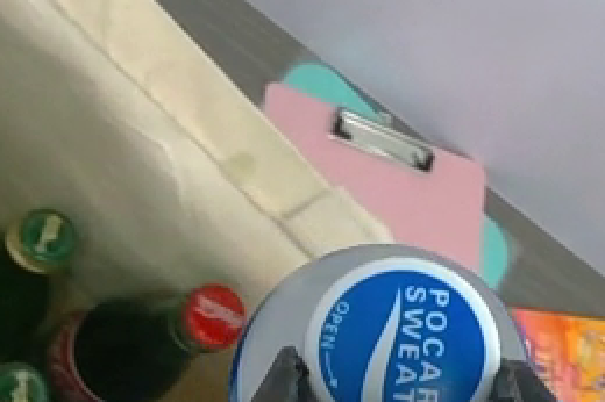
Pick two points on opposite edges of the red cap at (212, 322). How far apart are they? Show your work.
Actual size ≈ 2.7 cm
Edges: (212, 284), (212, 349)
Apparent size = 349 - 284 = 65 px
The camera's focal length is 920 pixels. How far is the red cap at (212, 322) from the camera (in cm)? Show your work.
Distance = focal length × actual size / apparent size = 920 × 2.7 / 65 = 38.2 cm
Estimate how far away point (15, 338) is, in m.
0.465
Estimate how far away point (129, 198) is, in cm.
39.4
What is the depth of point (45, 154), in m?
0.413
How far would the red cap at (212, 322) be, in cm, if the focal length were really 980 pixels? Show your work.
Distance = focal length × actual size / apparent size = 980 × 2.7 / 65 = 40.7 cm
